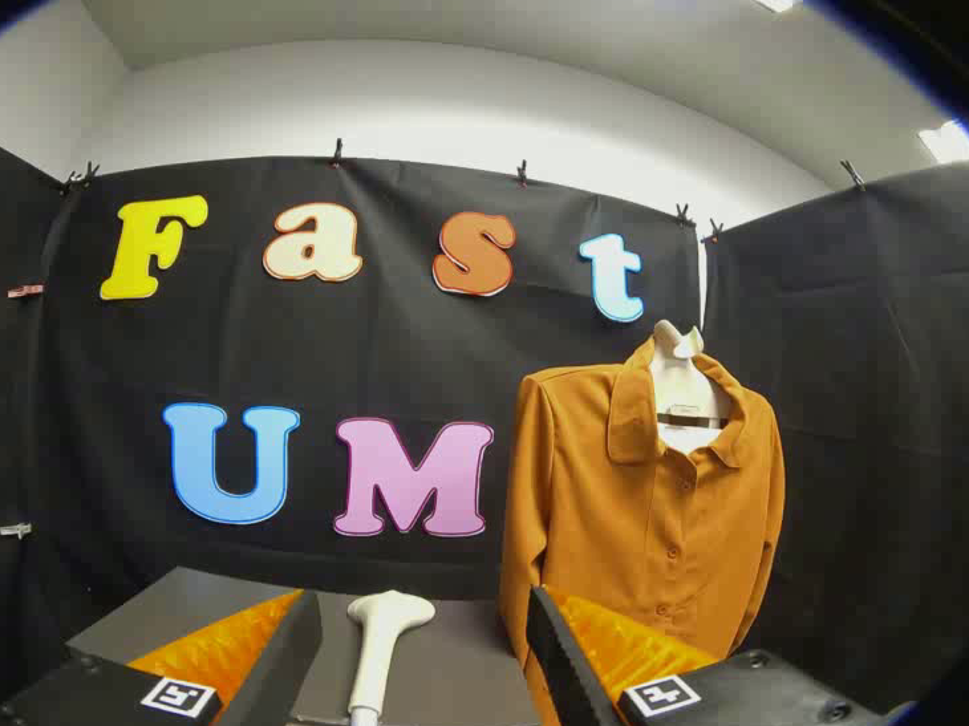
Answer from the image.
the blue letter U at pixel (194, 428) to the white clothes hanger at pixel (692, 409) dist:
95 cm
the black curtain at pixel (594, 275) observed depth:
105 cm
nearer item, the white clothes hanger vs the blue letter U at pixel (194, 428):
the white clothes hanger
